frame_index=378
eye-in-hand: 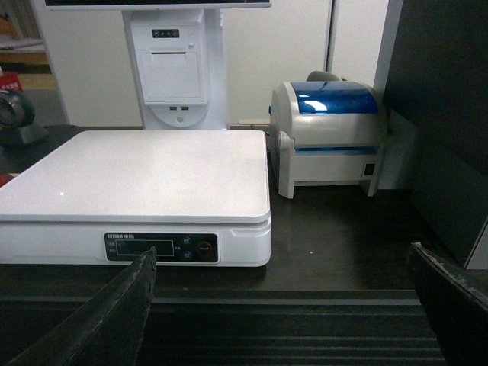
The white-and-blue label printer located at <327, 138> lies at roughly 49 cm from the camera.
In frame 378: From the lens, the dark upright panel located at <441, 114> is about 35 cm away.
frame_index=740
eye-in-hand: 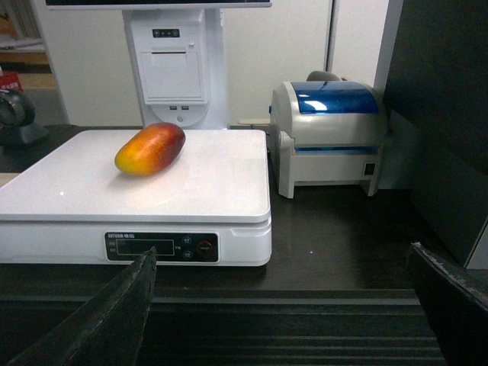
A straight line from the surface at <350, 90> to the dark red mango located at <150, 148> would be 34 cm long.
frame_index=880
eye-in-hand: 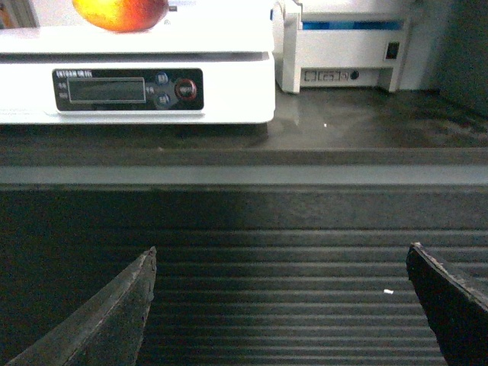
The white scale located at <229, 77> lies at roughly 27 cm from the camera.
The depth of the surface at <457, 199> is 30 cm.
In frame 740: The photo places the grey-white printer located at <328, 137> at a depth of 49 cm.
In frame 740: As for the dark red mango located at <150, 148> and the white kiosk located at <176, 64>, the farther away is the white kiosk.
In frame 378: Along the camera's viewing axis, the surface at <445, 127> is 35 cm out.
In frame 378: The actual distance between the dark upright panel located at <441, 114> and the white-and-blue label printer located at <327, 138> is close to 17 cm.
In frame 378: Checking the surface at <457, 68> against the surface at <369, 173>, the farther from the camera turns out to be the surface at <369, 173>.
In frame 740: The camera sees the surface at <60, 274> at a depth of 39 cm.
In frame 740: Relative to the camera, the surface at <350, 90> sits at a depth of 52 cm.
